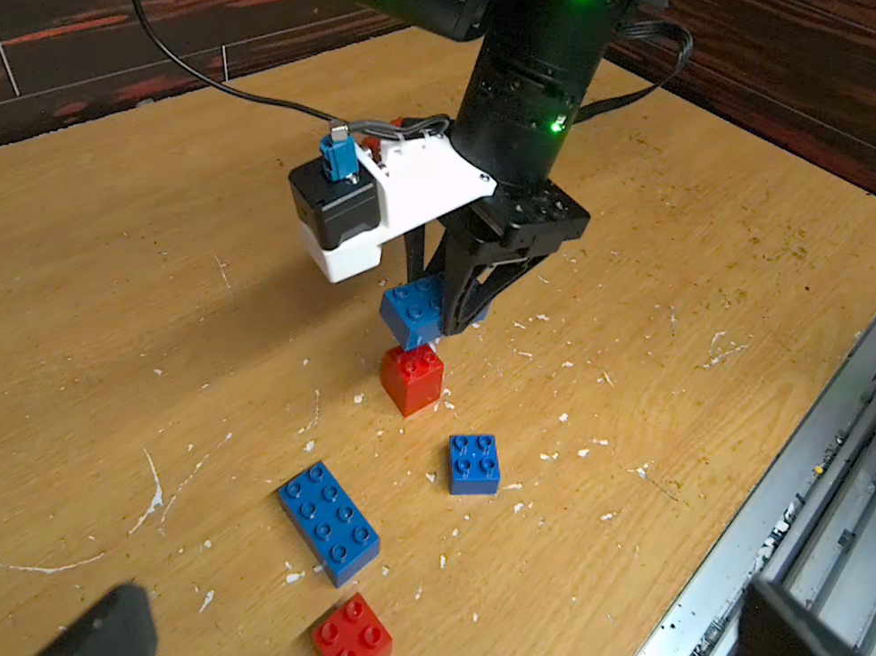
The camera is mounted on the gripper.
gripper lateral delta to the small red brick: 1.4 centimetres left
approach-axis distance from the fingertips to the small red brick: 27.8 centimetres
